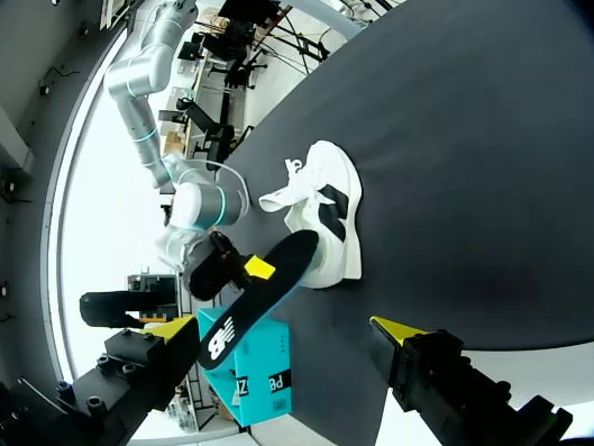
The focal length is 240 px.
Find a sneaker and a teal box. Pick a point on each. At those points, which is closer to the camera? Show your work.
Sneaker: at (322, 192), depth ≈ 41.5 cm
Teal box: at (253, 380), depth ≈ 50.6 cm
Depths: 41.5 < 50.6
Answer: sneaker
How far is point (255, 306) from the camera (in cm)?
29.6
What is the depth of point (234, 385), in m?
0.709
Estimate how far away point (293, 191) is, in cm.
39.4
